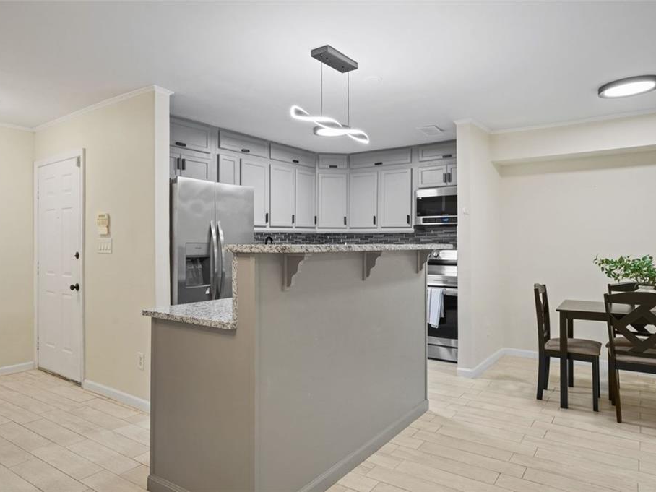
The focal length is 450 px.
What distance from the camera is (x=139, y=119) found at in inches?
141

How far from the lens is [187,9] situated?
2327 millimetres

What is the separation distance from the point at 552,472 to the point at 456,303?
2.43 m

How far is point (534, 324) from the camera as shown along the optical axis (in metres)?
5.14

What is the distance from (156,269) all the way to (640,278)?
390cm

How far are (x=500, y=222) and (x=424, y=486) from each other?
11.9 feet

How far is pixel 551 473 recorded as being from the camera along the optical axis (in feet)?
8.38

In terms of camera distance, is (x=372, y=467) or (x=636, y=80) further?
(x=636, y=80)

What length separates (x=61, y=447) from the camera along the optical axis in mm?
2878

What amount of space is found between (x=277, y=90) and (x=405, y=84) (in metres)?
1.01

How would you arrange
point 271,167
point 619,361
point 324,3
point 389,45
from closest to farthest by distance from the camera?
point 324,3
point 389,45
point 619,361
point 271,167

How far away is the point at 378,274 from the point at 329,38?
147 cm

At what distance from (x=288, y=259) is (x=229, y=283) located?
214cm

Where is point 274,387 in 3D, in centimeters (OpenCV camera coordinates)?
(-25, 65, 209)

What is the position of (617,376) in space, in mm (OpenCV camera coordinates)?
(2107, 952, 3303)

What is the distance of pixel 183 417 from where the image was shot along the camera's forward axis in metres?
2.25

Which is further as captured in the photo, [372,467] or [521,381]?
[521,381]

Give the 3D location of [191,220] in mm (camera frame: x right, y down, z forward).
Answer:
(-1151, -214, 3807)

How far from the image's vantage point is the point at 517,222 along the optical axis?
17.1 ft

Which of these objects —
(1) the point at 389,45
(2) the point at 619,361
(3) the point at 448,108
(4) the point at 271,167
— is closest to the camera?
(1) the point at 389,45

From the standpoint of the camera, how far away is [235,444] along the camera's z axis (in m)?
2.03

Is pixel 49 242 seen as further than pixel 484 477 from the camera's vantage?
Yes

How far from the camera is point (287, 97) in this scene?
12.3 feet
